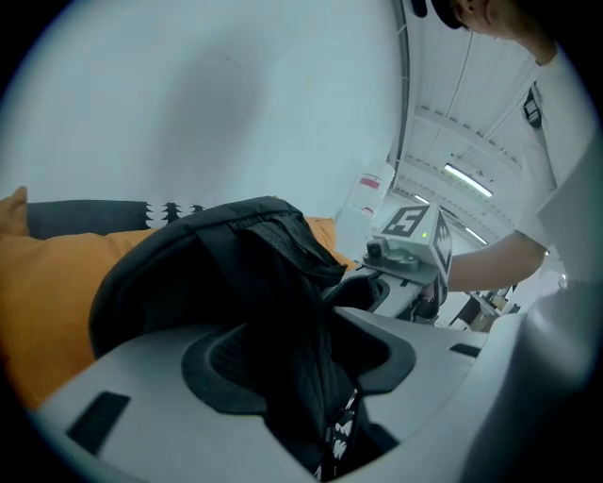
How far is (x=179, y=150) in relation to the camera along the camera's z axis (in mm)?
242

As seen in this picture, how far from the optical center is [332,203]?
1122 mm

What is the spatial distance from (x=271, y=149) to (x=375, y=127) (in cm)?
134.6

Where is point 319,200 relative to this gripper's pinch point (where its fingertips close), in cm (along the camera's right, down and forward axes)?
(12.2, -32.3, 82.6)

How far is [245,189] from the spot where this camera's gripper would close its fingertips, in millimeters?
461

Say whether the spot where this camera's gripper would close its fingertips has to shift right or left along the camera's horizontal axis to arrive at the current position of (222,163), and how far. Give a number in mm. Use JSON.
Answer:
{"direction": "left", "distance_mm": 230}

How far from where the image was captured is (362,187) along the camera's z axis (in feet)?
4.077

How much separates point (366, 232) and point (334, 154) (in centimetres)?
75.2

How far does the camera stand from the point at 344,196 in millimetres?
1281

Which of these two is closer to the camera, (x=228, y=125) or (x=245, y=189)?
(x=228, y=125)

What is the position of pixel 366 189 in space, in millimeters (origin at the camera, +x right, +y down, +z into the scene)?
(619, -479, 1217)

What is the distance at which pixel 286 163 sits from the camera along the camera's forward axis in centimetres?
54.5

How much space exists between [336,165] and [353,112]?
0.380 meters

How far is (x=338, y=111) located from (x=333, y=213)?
0.791 metres

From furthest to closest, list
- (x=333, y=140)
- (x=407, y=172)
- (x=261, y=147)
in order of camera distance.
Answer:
(x=407, y=172), (x=333, y=140), (x=261, y=147)

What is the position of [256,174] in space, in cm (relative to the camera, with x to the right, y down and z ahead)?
(-15.4, -23.0, 46.3)

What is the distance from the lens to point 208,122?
0.839ft

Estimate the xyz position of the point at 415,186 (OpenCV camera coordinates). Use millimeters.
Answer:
(4322, -2030, 4297)

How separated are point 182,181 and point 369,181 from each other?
1365mm

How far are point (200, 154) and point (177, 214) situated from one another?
6.45 inches

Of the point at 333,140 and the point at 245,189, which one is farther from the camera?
the point at 333,140

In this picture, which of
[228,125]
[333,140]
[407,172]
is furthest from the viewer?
[407,172]

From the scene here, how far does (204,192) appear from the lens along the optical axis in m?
0.351

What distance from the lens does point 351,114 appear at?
0.707 metres

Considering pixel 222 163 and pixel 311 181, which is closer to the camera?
pixel 222 163

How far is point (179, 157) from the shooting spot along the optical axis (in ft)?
0.822
